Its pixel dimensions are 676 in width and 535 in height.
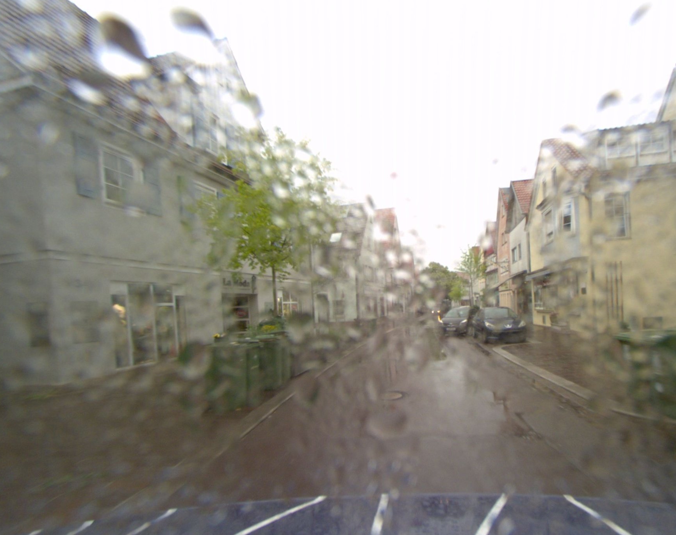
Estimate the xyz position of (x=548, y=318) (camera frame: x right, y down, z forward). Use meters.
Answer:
(12.36, 2.88, 19.08)

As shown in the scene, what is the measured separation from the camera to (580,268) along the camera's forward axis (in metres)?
14.3

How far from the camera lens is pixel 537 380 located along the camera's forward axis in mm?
7012

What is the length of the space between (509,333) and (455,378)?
6.46 meters

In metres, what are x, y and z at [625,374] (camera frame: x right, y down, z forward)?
(4.11, 1.49, 4.40)

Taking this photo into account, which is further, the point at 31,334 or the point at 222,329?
the point at 222,329

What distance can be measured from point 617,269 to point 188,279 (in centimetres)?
1580

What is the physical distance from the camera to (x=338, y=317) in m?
30.9

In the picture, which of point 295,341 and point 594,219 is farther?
point 594,219

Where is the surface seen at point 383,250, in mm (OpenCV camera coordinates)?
(5028, -1640, 37384)

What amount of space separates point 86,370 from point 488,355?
10929 millimetres

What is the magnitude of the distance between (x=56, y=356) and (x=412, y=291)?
53.7 meters

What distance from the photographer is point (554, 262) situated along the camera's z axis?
15.6 metres

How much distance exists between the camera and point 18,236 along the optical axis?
324 inches

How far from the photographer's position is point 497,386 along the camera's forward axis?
6.90m

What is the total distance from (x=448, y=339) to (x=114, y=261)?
13997 mm

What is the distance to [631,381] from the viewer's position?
4364 mm

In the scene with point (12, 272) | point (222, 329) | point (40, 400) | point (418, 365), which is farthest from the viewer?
point (222, 329)

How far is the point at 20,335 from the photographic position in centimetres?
820

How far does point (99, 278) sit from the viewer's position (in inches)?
354

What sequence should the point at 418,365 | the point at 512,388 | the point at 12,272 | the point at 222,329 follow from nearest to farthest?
the point at 512,388 → the point at 12,272 → the point at 418,365 → the point at 222,329

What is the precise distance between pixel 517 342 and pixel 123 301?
12852 mm

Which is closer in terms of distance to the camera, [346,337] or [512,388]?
[512,388]
